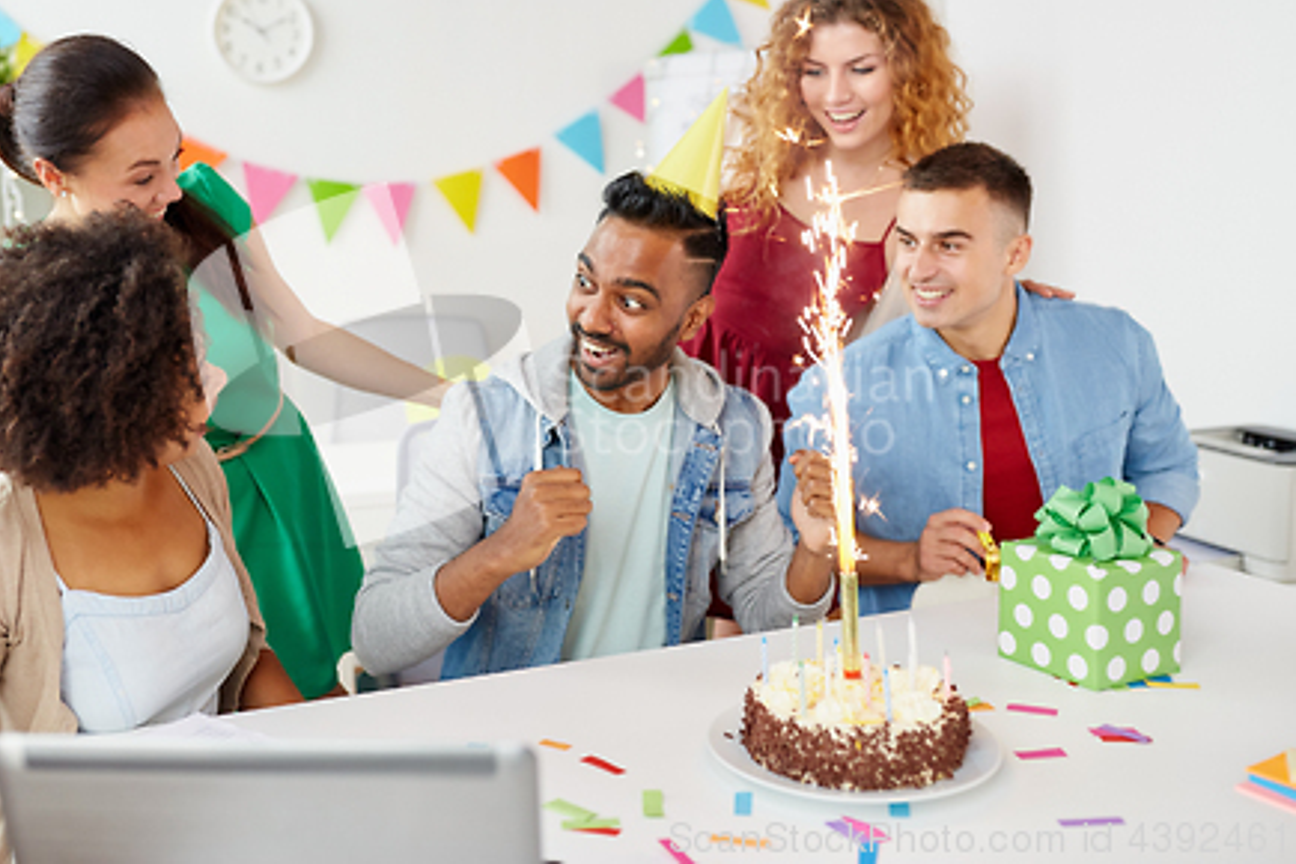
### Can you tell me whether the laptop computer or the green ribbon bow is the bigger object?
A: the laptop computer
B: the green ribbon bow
A: the laptop computer

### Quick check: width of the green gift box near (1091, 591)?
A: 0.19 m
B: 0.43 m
A: 0.19 m

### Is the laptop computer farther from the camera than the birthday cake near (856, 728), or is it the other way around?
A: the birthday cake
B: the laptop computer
A: the birthday cake

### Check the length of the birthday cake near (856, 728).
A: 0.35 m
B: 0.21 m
B: 0.21 m

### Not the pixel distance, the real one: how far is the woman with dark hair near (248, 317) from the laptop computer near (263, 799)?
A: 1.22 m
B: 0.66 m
A: 1.22 m

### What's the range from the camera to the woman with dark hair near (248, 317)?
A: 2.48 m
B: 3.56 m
A: 2.48 m

